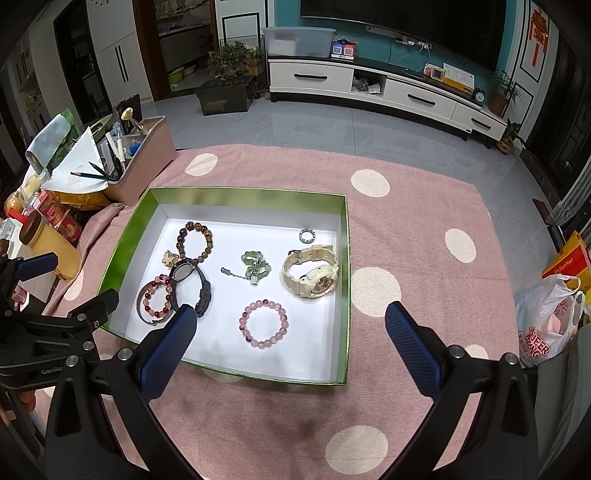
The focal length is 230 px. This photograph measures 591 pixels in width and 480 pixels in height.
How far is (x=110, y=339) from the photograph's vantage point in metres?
0.221

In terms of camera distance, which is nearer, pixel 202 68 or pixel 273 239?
pixel 273 239

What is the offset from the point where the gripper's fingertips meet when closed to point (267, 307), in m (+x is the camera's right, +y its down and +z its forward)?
(-0.030, 0.043, 0.129)

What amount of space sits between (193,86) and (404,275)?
9.146 ft

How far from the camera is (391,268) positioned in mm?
286

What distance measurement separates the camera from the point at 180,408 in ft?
0.606

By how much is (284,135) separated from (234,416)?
1.338m

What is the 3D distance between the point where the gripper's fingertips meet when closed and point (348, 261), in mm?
98

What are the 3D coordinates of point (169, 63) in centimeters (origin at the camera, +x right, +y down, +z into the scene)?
(-153.0, -219.9, 186.4)

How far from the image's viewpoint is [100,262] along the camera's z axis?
28.7 cm

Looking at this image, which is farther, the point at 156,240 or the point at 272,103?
the point at 272,103

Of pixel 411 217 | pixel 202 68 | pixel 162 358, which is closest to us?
pixel 162 358

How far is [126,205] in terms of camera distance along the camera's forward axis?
36.2 cm

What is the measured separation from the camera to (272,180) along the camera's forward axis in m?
0.381

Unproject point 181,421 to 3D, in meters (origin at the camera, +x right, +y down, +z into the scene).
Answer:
(-0.127, 0.209, 0.176)

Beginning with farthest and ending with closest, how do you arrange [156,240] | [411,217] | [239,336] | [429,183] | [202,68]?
[202,68]
[429,183]
[411,217]
[156,240]
[239,336]

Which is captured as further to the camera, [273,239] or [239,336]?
[273,239]

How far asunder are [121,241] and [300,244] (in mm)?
240

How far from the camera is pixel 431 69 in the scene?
1.161m

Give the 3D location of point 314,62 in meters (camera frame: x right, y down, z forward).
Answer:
(0.151, -1.207, 1.195)

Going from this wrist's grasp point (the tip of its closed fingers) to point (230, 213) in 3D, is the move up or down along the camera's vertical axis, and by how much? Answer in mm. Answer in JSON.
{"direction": "up", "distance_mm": 73}

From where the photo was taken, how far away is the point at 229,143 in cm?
121.9

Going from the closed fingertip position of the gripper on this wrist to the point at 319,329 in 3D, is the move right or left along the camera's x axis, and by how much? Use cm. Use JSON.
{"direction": "right", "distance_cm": 3.0}

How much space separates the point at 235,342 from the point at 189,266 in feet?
0.373

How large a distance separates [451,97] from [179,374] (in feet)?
6.611

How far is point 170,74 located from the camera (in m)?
1.977

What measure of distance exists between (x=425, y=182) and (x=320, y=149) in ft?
2.892
